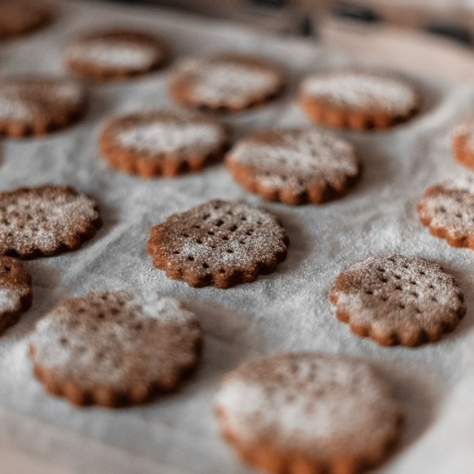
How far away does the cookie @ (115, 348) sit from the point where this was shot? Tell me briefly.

Roughly 417 mm from the viewpoint.

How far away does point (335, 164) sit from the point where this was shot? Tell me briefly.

Roughly 511 mm from the viewpoint.

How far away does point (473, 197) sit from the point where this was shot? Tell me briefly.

Roughly 494 mm from the viewpoint.

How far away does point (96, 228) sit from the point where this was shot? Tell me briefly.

Roughly 484 mm from the viewpoint.

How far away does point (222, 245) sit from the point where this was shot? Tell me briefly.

Roughly 465 mm from the viewpoint.

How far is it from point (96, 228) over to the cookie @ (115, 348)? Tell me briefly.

They're about 81 mm apart.

